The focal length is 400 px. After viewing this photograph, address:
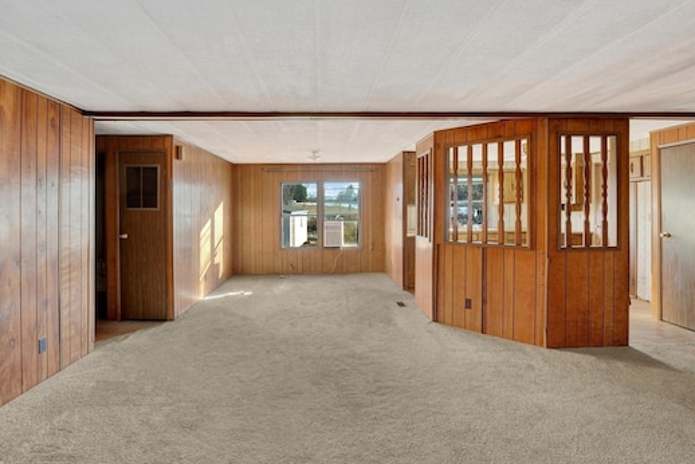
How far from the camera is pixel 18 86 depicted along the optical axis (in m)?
2.69

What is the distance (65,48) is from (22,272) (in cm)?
172

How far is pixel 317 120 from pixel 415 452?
9.27 ft

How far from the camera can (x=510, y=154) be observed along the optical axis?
6.72m

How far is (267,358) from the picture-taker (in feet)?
11.7

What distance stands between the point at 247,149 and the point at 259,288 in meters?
2.31

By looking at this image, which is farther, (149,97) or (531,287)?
(531,287)

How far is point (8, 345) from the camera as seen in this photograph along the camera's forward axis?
271 cm

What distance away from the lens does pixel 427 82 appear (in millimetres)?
2806

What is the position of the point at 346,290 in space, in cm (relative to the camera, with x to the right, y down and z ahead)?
(-3, 94, 655)

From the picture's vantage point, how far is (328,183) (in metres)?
8.14

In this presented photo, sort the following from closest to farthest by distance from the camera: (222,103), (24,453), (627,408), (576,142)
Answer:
(24,453)
(627,408)
(222,103)
(576,142)

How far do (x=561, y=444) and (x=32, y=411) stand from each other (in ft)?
10.8

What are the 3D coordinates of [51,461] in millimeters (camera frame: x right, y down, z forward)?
(-1556, 1204, 2082)

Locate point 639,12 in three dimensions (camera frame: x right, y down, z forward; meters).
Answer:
(1.31, -0.99, 1.82)

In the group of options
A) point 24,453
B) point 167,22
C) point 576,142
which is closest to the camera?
point 167,22

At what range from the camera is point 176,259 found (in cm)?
495

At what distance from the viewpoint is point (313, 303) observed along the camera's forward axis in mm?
5621

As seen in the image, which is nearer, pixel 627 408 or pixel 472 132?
pixel 627 408

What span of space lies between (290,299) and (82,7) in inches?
184

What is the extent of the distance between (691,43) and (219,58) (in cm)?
259

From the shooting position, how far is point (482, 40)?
2.12 m
